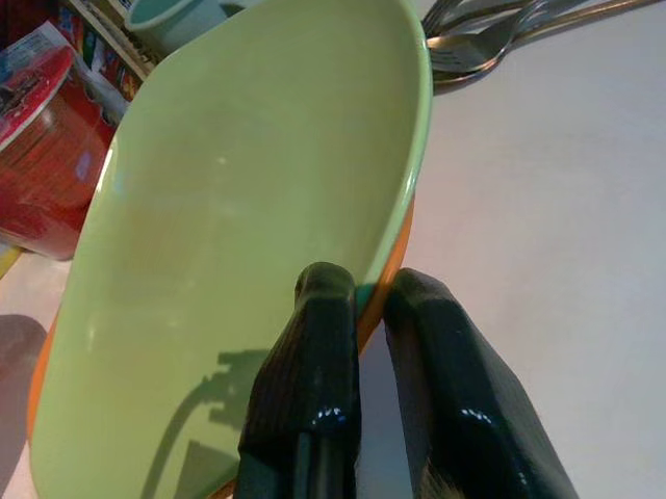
Of the surface at 134,110 and the orange plate at 388,274, the shallower in depth is the orange plate at 388,274.
The surface at 281,337 lies at roughly 75 millimetres from the camera.
From the lens, the surface at 401,372 is about 84 millimetres away.
The camera sees the surface at 395,285 at a depth of 87 millimetres.
As the crow flies, the surface at 134,110 to the surface at 281,337 is 223 millimetres.
Seen from the camera, the surface at 324,367 lies at a depth of 63 millimetres.
The surface at 457,239 has a depth from the camera of 170 millimetres.
